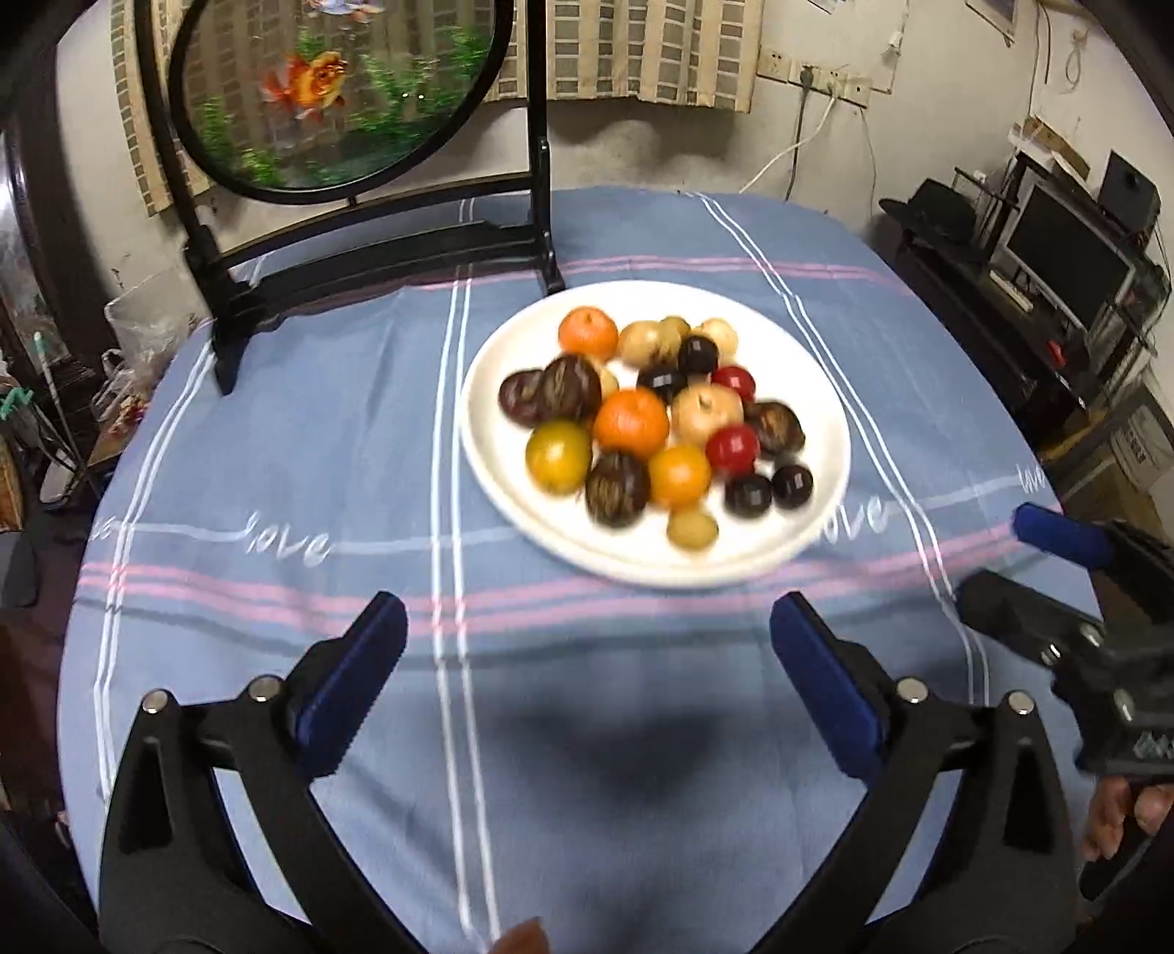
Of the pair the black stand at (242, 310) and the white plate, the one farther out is the black stand.
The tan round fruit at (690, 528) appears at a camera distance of 23 cm.
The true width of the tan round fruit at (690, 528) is 3 cm.
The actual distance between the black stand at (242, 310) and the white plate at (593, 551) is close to 43 cm.
